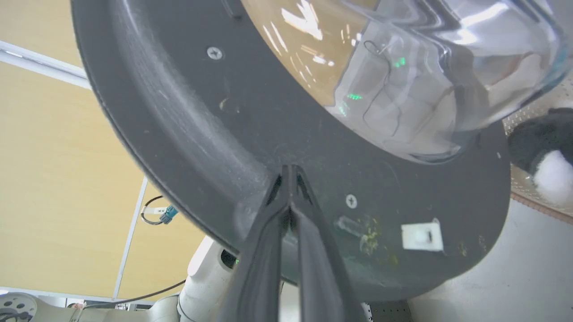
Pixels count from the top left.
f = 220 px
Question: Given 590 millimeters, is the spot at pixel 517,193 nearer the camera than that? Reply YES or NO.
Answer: YES.

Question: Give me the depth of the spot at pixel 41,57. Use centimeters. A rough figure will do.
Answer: About 53 centimeters.

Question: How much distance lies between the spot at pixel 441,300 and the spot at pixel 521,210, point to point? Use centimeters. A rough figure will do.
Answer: About 27 centimeters.

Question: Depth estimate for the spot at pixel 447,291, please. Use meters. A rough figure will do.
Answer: About 0.50 meters.

